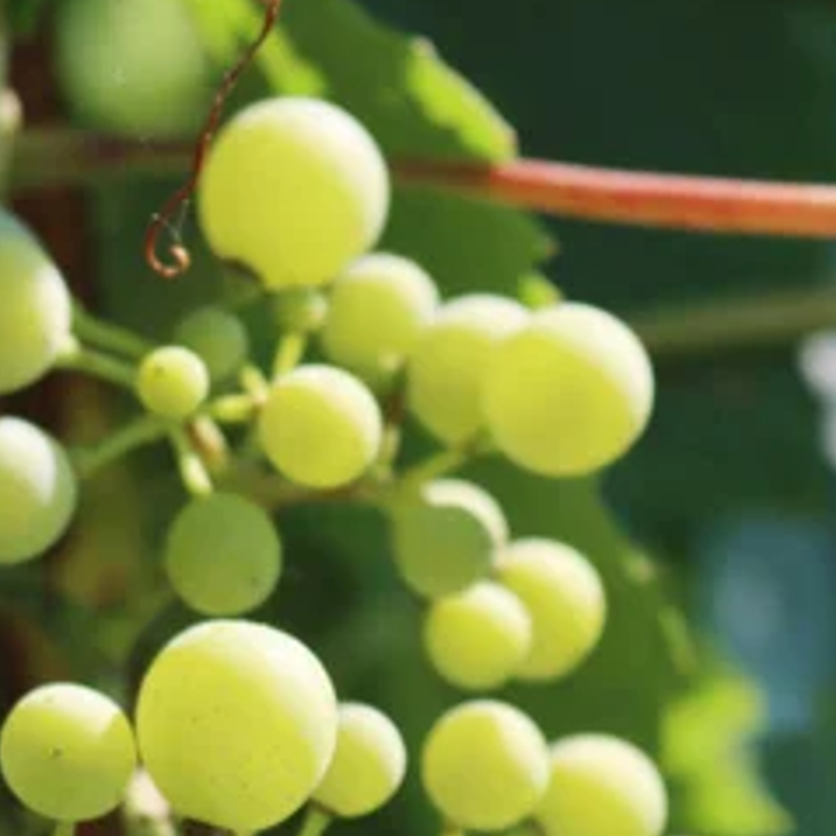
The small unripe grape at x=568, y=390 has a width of 1.2 cm.
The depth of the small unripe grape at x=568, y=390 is 28.6 cm.
